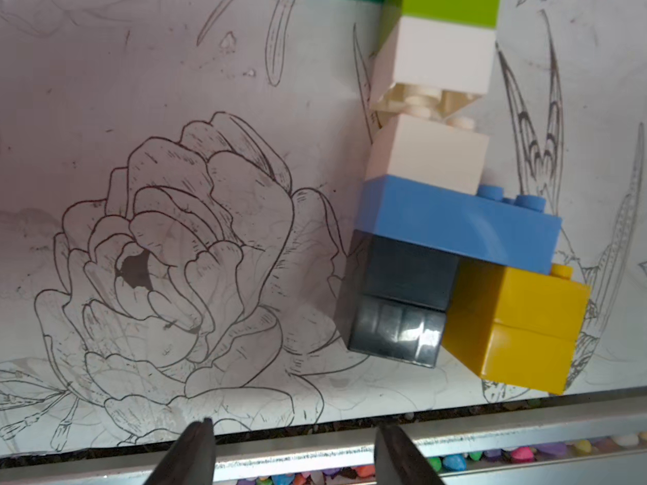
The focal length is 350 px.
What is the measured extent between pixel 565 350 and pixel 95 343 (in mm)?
183

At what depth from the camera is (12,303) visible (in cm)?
13.5

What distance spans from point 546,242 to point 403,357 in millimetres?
62

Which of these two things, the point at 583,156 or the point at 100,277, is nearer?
the point at 100,277

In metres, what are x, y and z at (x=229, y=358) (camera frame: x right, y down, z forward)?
(-0.041, 0.048, 0.148)

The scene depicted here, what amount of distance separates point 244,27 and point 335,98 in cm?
4.5

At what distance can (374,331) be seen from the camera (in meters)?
0.121

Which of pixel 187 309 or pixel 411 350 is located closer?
pixel 411 350

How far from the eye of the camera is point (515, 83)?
0.502ft

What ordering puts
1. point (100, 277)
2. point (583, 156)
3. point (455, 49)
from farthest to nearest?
1. point (583, 156)
2. point (100, 277)
3. point (455, 49)

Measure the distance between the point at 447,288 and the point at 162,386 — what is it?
12.3 centimetres

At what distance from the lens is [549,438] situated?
16.6 centimetres

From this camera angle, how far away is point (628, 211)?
6.46 inches

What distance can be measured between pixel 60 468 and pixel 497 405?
0.653 ft

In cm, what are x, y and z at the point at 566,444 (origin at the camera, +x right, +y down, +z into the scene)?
(11.5, 9.0, 17.3)

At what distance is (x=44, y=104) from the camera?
0.428 ft

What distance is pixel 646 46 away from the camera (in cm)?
15.8

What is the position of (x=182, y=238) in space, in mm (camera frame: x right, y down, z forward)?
(-60, -2, 141)

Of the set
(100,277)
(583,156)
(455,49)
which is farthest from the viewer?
(583,156)

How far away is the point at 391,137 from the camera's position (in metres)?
0.122

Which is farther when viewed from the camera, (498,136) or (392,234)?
(498,136)

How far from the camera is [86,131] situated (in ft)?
0.437

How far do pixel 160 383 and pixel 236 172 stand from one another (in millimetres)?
91
